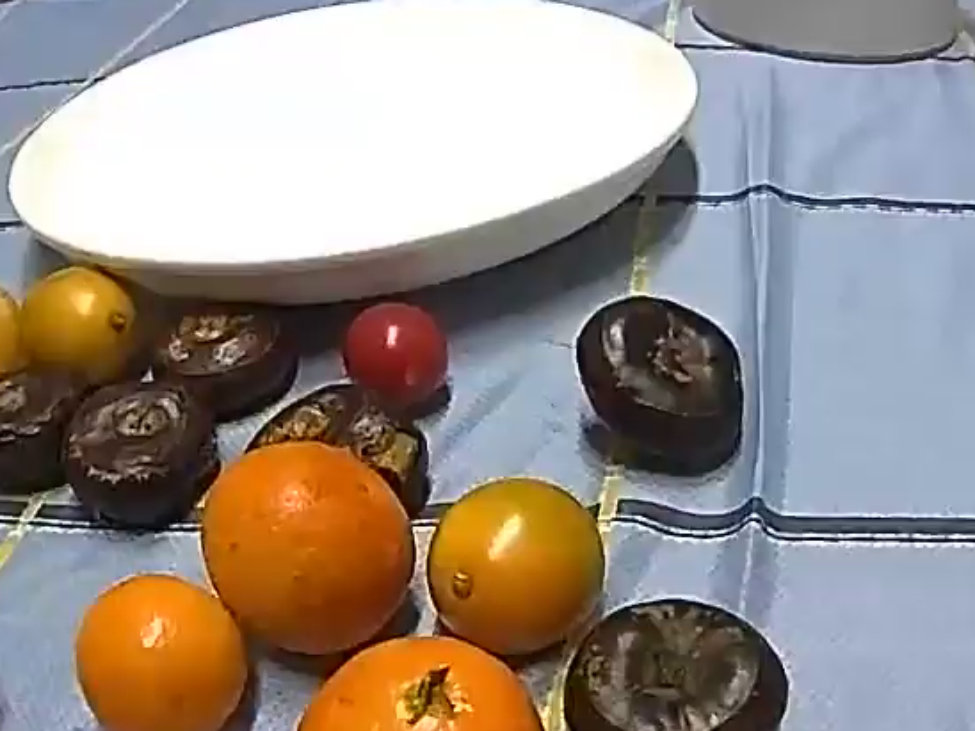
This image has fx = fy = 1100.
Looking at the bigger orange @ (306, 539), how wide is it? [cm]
4.3 cm
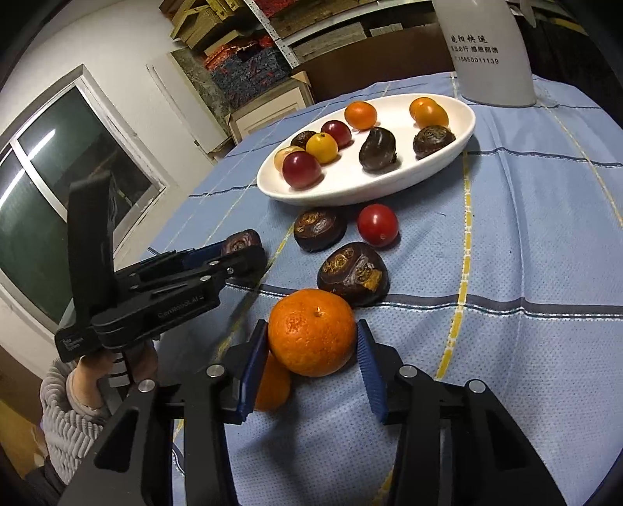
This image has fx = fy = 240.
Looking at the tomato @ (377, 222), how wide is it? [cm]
2.9 cm
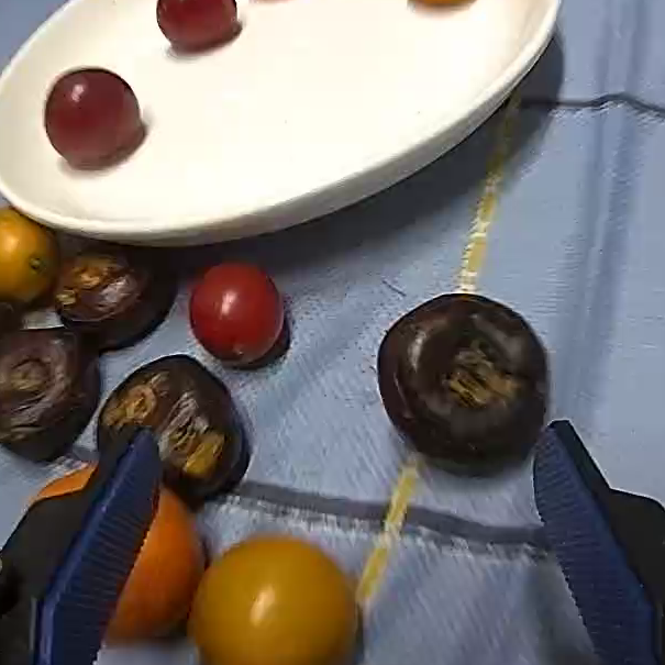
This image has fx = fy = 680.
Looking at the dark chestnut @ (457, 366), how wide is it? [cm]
4.2 cm
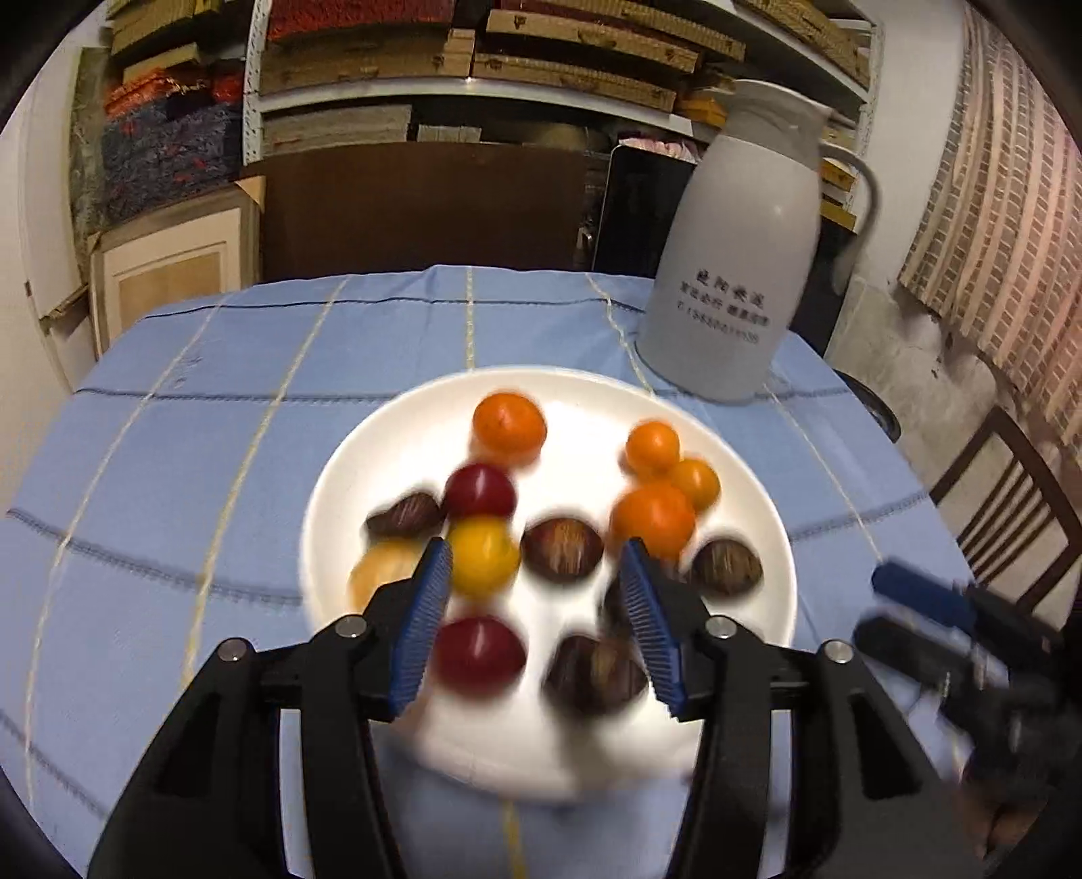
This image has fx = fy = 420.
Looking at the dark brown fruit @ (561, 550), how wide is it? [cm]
3.8 cm
